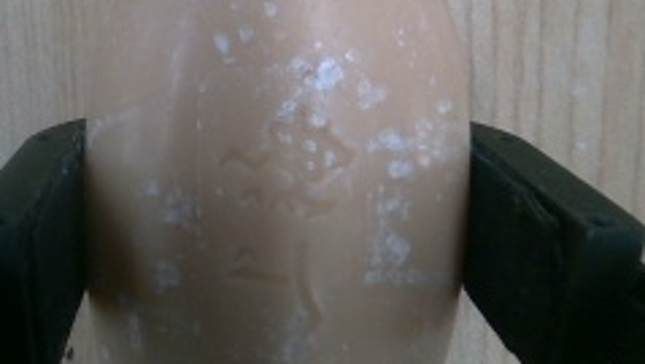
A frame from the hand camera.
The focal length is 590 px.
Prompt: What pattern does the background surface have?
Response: Wood grain

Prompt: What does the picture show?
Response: A smooth tan object with engraved marks and whitish specks sits between two black gripper fingers, over a light wood surface.

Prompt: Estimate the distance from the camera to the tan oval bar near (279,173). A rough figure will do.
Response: approx. 7 cm

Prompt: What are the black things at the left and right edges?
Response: Gripper fingers

